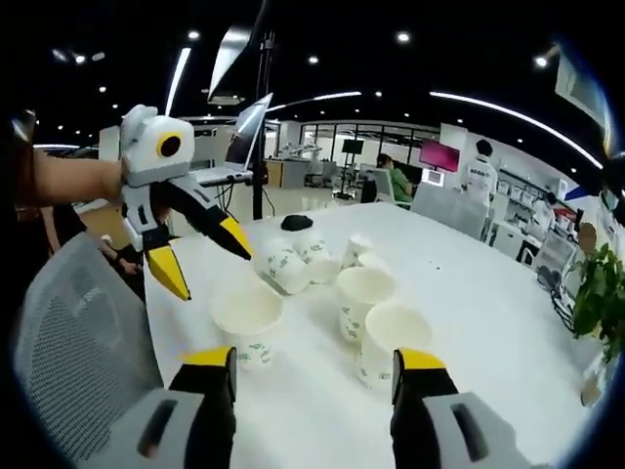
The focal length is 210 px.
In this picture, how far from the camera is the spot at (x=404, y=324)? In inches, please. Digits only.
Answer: 7.3
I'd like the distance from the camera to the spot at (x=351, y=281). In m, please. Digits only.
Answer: 0.248
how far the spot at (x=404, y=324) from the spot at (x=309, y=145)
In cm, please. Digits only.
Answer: 545.0
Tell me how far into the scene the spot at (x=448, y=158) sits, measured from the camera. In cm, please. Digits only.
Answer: 224.5
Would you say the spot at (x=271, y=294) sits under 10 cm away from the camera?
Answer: no
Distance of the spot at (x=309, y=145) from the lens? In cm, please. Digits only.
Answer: 484.0
